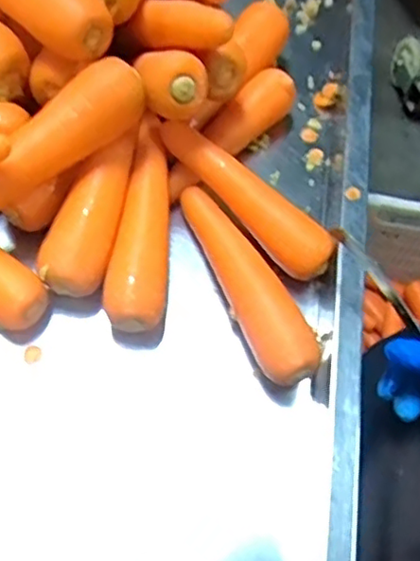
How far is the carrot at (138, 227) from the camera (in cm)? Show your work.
Opposite edges: (144, 117), (131, 334)
Actual size ≈ 17.1 cm
Size in pixels = √((144 - 131)² + (334 - 117)²) = 217 px
Focal length ≈ 630 px
Distance = focal length · actual size / size in pixels = 630 · 17.1 / 217 = 49.6 cm
